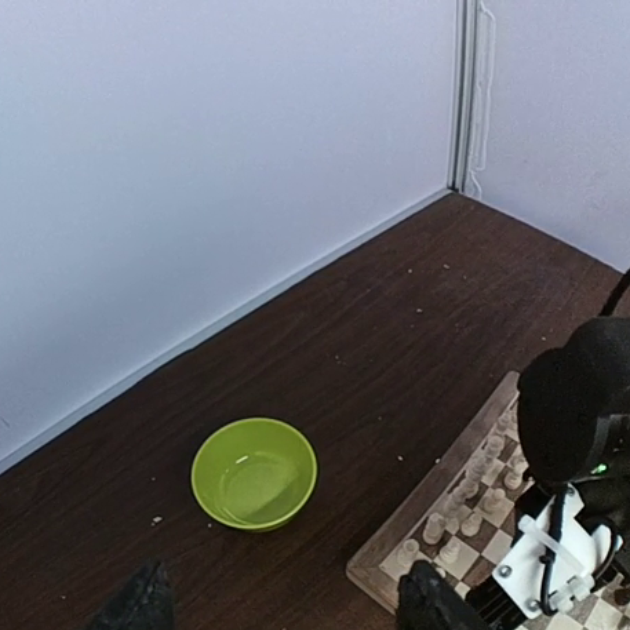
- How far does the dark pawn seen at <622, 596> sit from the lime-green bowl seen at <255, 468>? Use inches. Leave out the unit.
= 14.6
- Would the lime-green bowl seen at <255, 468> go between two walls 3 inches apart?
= No
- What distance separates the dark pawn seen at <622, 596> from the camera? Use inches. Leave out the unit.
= 11.3
